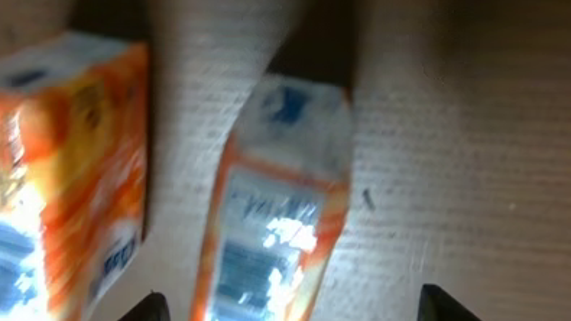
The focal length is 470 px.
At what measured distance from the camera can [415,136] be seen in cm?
13.1

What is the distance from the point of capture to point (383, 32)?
12.0 centimetres

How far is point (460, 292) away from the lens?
15.2 centimetres

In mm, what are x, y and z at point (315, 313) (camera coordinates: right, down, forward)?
(11, 54, 165)

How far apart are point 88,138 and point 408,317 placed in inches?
4.61

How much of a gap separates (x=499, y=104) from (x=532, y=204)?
0.033 metres

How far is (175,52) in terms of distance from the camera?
5.14 inches

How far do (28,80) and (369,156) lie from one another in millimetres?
88

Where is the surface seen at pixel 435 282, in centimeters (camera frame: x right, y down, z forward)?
(4.9, 3.9, 15.1)

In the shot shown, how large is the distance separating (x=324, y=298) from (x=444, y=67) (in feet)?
0.284

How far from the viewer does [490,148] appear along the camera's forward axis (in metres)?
0.129

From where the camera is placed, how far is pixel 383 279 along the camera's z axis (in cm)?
15.4

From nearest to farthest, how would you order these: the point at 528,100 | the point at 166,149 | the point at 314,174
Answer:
1. the point at 314,174
2. the point at 528,100
3. the point at 166,149

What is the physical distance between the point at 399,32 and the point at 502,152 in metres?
0.044

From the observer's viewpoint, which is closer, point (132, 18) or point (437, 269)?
point (132, 18)

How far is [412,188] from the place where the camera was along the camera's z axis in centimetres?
13.8

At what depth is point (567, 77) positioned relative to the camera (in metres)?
0.118

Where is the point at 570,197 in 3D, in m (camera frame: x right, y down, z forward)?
(0.080, 0.010, 0.132)

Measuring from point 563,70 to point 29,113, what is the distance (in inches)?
4.84

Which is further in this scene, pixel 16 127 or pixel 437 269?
pixel 437 269

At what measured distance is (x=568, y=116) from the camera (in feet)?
0.400

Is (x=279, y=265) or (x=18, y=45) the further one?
(x=18, y=45)

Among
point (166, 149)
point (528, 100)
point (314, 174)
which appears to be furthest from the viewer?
point (166, 149)
